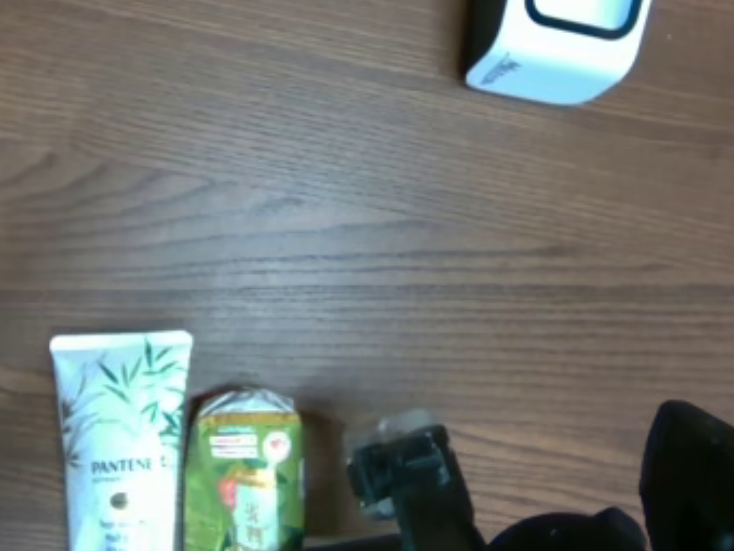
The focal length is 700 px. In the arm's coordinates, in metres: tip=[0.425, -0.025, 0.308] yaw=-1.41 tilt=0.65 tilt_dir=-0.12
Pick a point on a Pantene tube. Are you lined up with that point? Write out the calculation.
Pantene tube: at (117, 370)
Where the gripper would land, going straight down: (146, 337)
Gap right in the picture ≈ -0.015 m
Gap up in the picture ≈ -0.018 m
Picture right, in the arm's axes = (cos(yaw), sin(yaw)) = (cos(-1.41), sin(-1.41)) = (0.160, -0.987)
Picture up, in the arm's axes = (-sin(yaw), cos(yaw)) = (0.987, 0.160)
Move = gap right · picture right + gap up · picture up = -0.015 · (0.160, -0.987) + (-0.018) · (0.987, 0.160) = (-0.020, 0.012) m
New position = tip + move = (0.425, -0.025) + (-0.020, 0.012) = (0.405, -0.013) m
Distance to move = √((-0.020)² + 0.012²) = 0.023 m
Lined up (within 0.02 m)? 0.023 ≥ 0.02, so no
